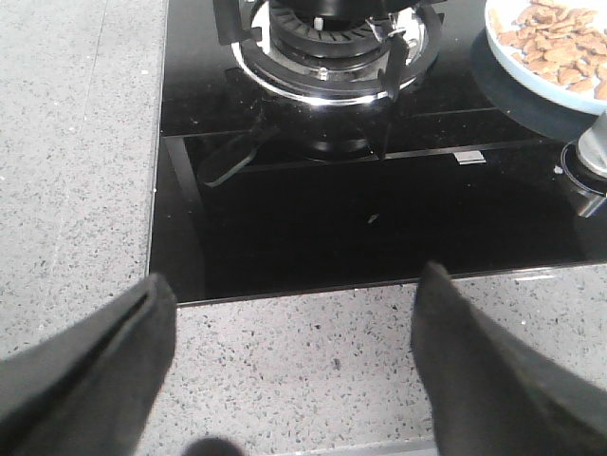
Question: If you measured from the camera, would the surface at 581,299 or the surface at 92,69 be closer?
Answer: the surface at 581,299

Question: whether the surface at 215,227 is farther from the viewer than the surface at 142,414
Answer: yes

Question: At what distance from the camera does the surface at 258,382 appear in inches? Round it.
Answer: approximately 10 inches

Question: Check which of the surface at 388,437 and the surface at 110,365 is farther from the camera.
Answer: the surface at 388,437

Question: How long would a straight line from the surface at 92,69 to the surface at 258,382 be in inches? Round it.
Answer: approximately 12 inches

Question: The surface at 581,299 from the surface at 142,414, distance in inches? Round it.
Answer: approximately 11 inches

